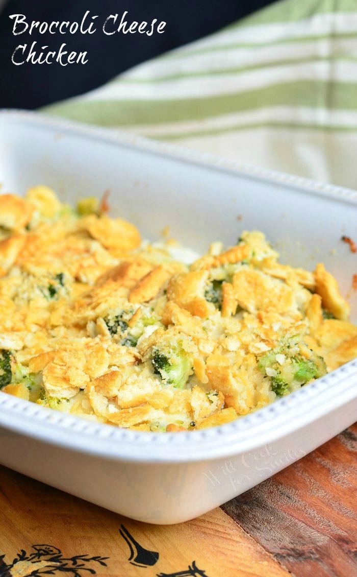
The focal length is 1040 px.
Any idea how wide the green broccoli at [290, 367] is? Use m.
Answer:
Maybe 0.036 m.
